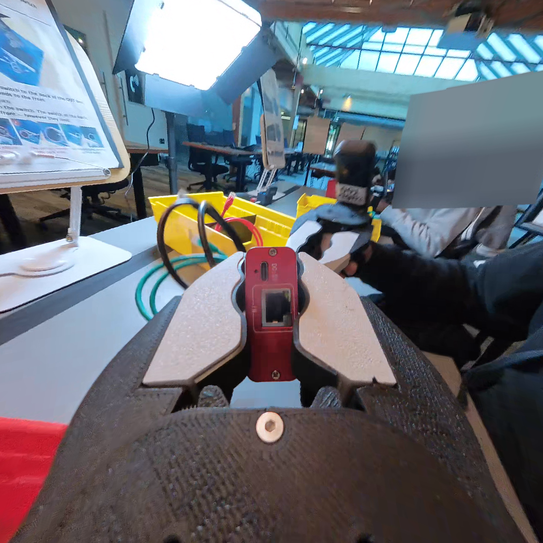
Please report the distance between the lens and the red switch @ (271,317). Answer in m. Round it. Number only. 0.10
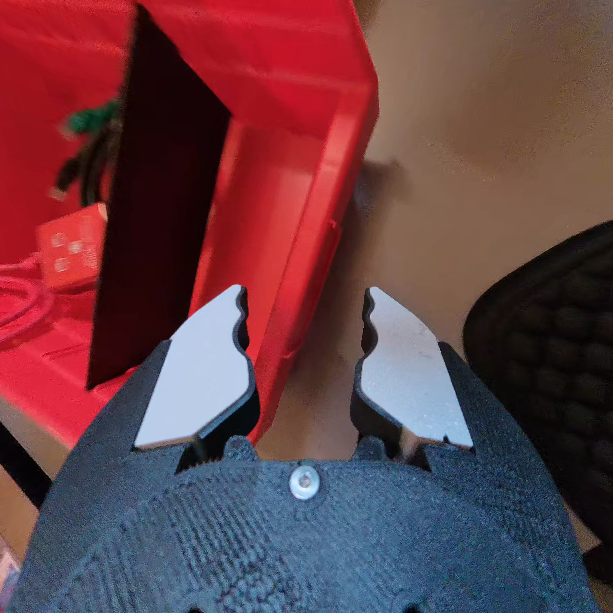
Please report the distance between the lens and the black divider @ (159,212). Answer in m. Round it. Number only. 0.15
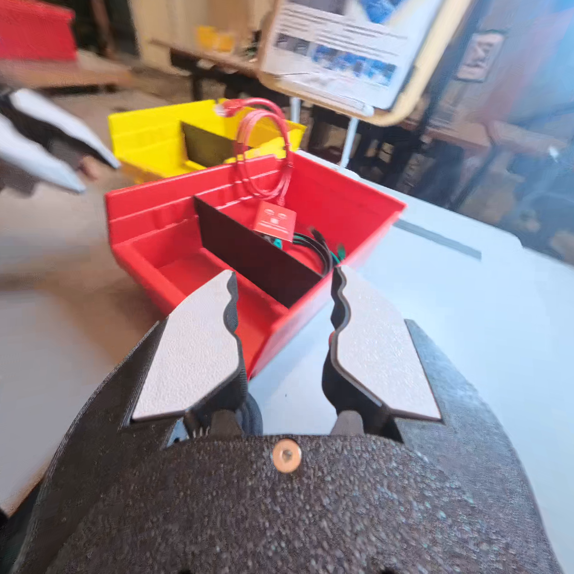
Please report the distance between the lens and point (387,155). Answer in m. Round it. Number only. 2.45
